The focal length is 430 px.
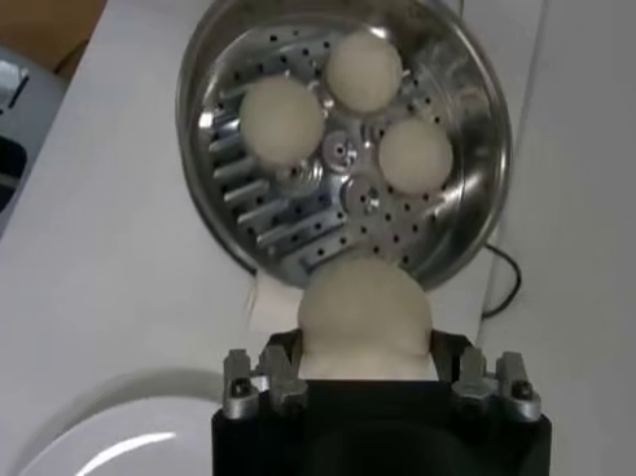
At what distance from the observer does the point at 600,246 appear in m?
0.66

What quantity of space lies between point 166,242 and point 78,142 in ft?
0.49

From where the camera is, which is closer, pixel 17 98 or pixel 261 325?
pixel 261 325

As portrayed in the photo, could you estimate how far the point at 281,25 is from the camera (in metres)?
0.42

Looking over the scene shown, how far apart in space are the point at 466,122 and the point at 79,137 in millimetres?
432

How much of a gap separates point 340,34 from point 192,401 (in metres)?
0.42

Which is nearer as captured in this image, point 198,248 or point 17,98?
point 198,248

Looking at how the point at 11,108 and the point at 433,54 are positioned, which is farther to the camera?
the point at 11,108

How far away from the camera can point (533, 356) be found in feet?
1.99

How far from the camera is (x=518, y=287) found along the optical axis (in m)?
0.60

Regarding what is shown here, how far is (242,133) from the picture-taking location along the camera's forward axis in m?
0.38

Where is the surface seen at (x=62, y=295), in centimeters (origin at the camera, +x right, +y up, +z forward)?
(-27.6, -6.3, 47.7)

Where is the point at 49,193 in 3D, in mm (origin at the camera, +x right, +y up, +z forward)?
(-295, 49, 487)

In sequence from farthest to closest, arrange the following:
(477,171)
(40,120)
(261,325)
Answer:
(40,120) → (477,171) → (261,325)

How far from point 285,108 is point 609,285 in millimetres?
615

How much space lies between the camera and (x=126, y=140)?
1.681 ft

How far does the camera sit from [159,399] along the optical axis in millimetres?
466

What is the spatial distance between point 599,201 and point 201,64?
2.132ft

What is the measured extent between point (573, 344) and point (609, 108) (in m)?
0.41

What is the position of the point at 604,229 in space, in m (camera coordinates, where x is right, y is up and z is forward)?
(0.474, 0.014, 0.667)

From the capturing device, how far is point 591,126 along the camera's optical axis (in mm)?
678

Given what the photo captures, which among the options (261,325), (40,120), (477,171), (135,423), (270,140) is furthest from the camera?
(40,120)

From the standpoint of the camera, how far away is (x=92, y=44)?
517 millimetres
